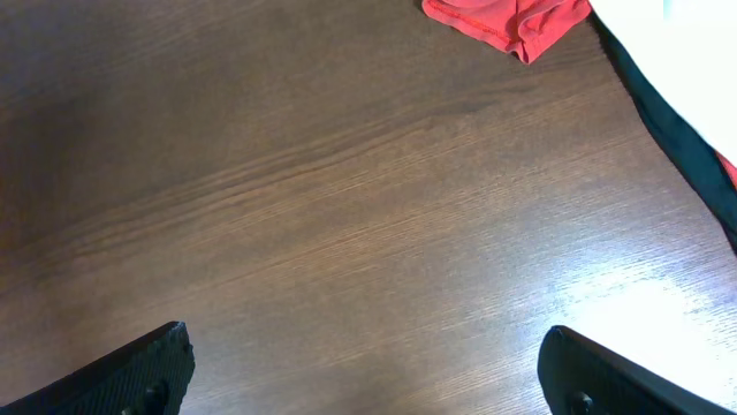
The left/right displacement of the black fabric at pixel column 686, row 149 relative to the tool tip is 0.29 metres right.
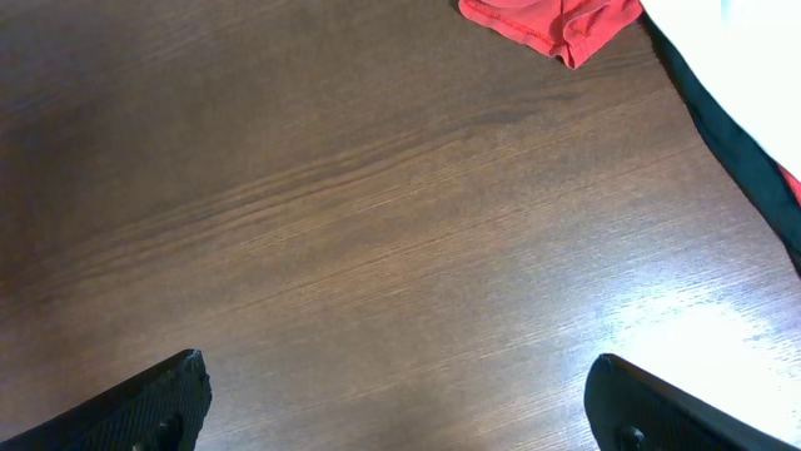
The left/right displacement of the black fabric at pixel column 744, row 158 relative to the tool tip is 0.29 metres right.
